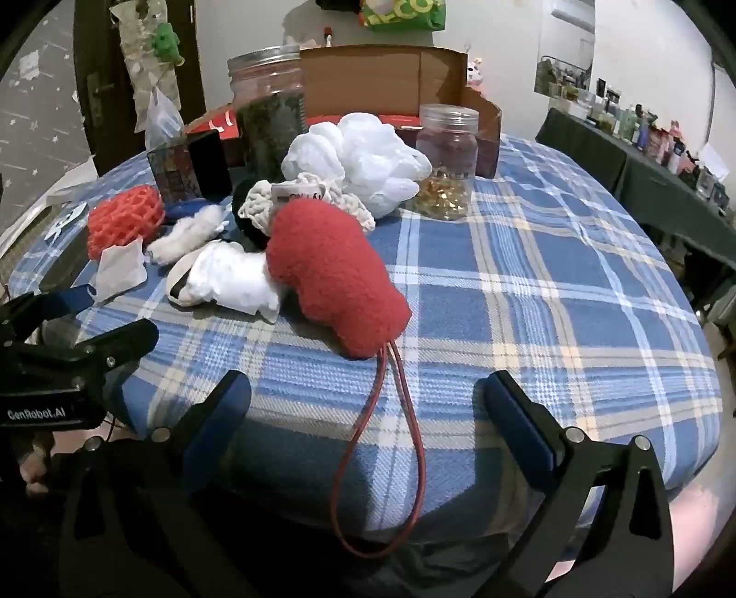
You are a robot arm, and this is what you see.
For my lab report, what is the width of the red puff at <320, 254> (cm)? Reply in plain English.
The true width of the red puff at <320, 254> is 3.7 centimetres.
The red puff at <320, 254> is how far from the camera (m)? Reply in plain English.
From the viewpoint of this photo, the red puff at <320, 254> is 0.107 metres away.
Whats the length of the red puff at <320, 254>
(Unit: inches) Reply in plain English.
The maximum extent of the red puff at <320, 254> is roughly 2.8 inches.
